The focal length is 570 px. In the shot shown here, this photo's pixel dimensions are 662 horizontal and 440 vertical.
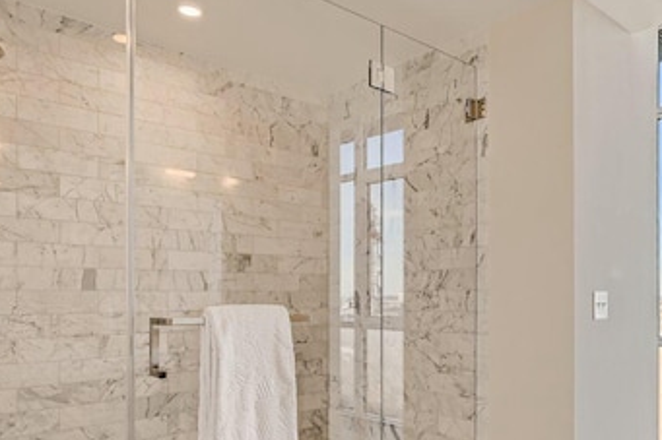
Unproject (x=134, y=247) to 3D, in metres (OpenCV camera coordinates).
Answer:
(-0.68, 0.11, 2.16)

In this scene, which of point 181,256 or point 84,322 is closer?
point 181,256

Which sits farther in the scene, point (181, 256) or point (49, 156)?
point (49, 156)

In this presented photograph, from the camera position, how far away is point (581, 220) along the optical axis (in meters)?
2.28

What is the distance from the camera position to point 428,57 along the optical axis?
274 cm

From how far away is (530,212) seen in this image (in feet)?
7.93

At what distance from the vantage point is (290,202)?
2.25 m

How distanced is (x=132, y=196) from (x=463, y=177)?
1435mm

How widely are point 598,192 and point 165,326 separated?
6.04ft

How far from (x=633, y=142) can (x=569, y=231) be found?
2.40 feet

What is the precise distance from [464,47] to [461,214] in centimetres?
83

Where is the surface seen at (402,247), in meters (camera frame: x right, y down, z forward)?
(0.34, 0.13, 2.60)

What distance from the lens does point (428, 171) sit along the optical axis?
105 inches

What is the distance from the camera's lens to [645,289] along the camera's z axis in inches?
102

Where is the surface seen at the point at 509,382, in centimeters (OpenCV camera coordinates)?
(81, 73, 242)

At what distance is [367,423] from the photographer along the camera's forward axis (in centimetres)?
238

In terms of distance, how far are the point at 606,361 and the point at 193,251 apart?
5.88 ft

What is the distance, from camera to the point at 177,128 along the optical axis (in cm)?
221

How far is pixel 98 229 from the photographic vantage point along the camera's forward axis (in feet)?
9.20

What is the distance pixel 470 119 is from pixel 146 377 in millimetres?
1804

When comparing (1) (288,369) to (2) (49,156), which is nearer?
(1) (288,369)
